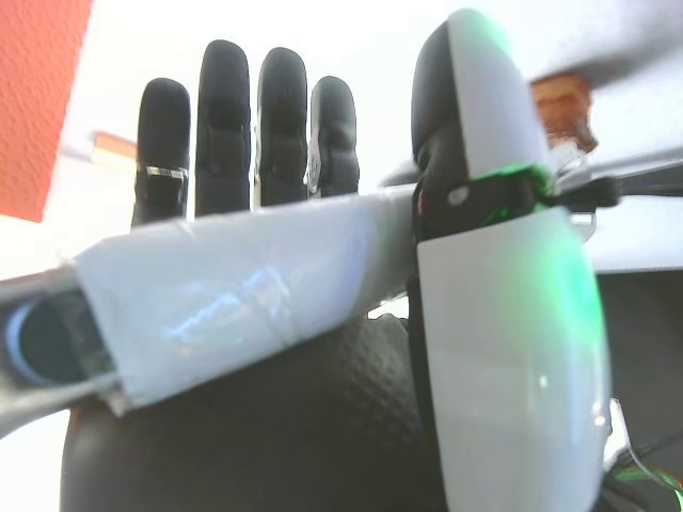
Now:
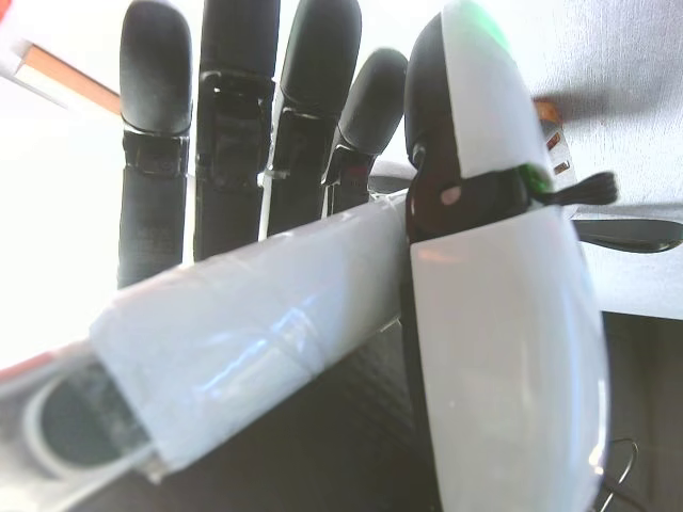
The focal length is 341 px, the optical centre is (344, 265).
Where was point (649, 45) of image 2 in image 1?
out of view
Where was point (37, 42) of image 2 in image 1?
[102, 128]
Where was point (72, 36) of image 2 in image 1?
[125, 117]
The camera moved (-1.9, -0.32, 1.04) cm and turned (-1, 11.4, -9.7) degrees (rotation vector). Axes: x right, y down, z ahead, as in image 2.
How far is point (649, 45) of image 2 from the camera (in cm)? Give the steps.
Same point in image 1: out of view, so can't triangulate
Depth by eye ≈ 12.6 cm
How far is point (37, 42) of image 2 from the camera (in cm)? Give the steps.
Same point in image 1: (102, 128)
Lens distortion: too large to triangulate
Depth by eye ≈ 20.0 cm
